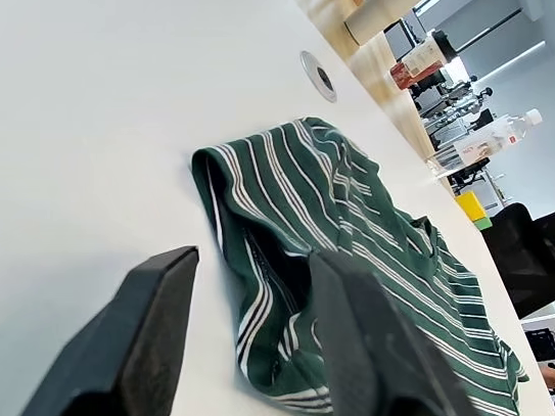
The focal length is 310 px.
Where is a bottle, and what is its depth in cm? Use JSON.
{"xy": [505, 131], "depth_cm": 59.4}
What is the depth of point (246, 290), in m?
0.13
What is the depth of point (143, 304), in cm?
6.4
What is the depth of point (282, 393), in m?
0.12
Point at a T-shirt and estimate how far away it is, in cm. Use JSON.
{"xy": [289, 191], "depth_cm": 18.3}
